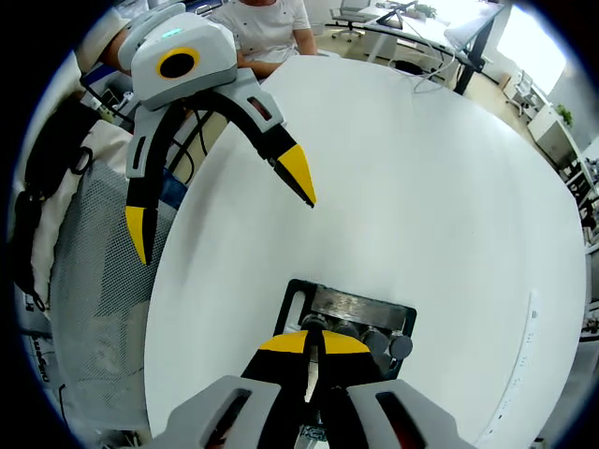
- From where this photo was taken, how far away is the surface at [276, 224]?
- about 217 mm
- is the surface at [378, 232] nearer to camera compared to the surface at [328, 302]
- no
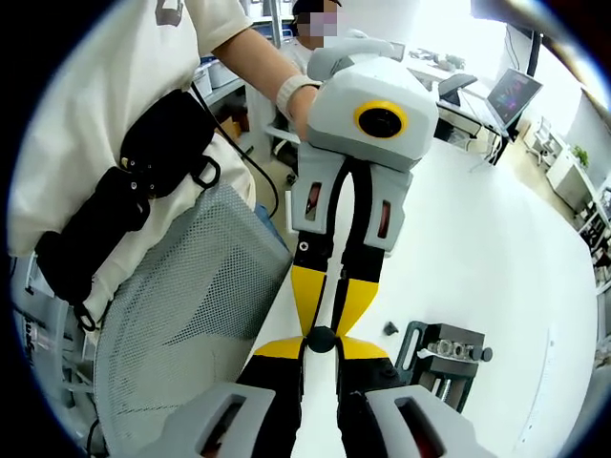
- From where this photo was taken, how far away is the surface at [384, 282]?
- about 271 mm
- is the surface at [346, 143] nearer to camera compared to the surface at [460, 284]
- yes
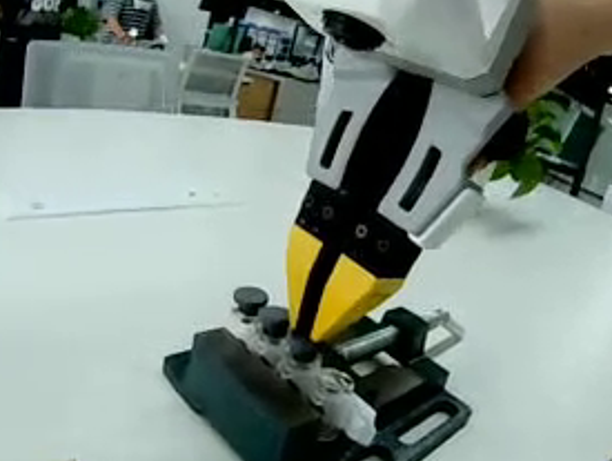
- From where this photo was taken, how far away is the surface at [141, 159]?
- about 682 mm
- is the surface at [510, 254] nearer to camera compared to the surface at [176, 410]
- no
